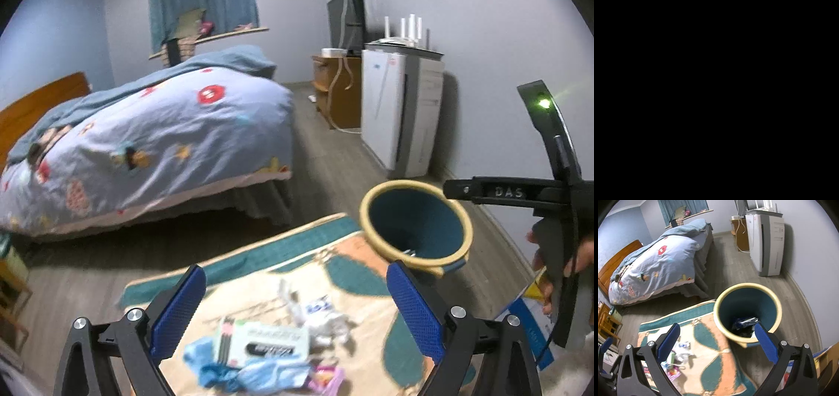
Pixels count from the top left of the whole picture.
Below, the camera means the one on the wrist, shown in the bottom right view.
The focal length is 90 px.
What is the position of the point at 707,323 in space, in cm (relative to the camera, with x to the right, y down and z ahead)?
(-3.8, 9.6, 34.9)

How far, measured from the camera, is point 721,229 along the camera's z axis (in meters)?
2.25

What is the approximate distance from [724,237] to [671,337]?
241.3cm

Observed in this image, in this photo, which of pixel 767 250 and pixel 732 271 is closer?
pixel 767 250

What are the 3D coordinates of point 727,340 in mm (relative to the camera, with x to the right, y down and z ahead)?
(37, 144, 295)

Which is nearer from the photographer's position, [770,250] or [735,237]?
[770,250]

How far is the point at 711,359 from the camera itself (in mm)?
260

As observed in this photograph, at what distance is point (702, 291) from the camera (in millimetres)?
662

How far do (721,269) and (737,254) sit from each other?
1.397 feet

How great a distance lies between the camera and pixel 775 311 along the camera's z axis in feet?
0.98

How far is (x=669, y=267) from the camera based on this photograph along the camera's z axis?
0.43 m

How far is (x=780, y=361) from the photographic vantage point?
0.04m

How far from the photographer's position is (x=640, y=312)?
2.828 feet

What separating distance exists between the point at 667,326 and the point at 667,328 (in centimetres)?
1.2

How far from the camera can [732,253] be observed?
3.964 ft

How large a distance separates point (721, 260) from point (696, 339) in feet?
3.44

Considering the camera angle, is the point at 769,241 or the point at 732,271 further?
the point at 732,271
